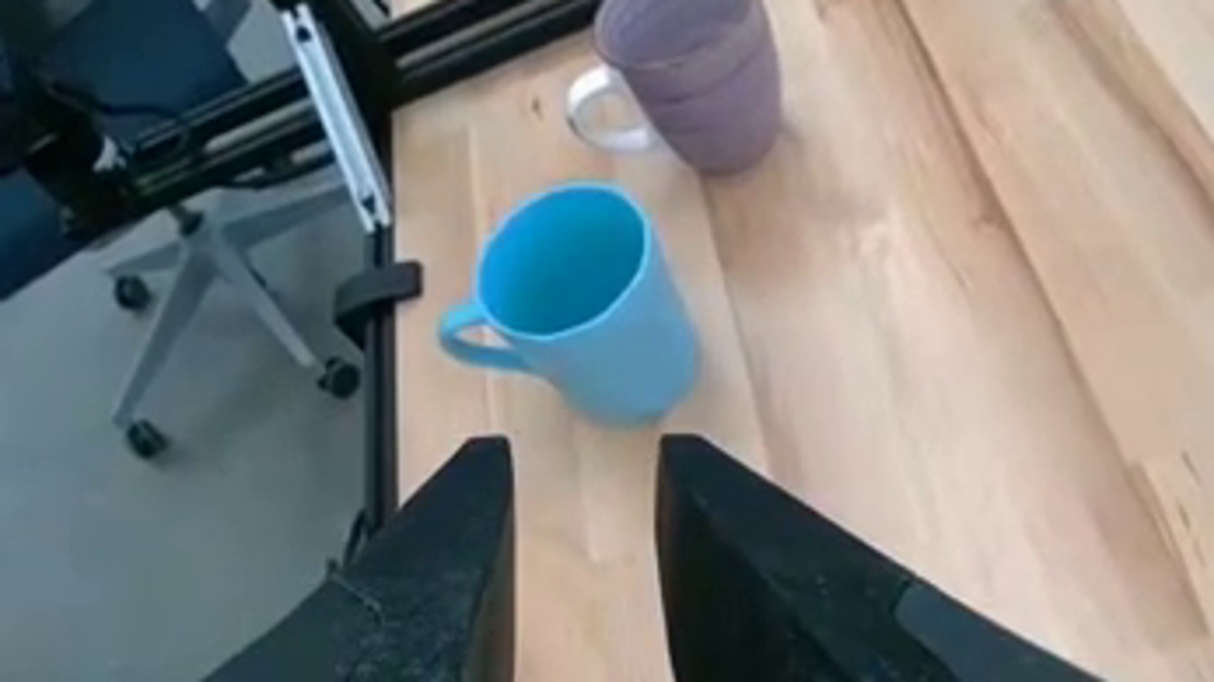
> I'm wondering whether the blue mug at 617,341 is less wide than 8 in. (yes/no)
Yes
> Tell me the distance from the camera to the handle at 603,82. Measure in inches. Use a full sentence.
Relative to the camera, the handle at 603,82 sits at a depth of 23.2 in.
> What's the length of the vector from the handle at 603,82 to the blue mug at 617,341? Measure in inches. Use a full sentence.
The distance separating the handle at 603,82 and the blue mug at 617,341 is roughly 6.0 in.
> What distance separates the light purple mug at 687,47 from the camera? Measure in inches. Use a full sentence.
The estimated depth of the light purple mug at 687,47 from the camera is 23.7 in.
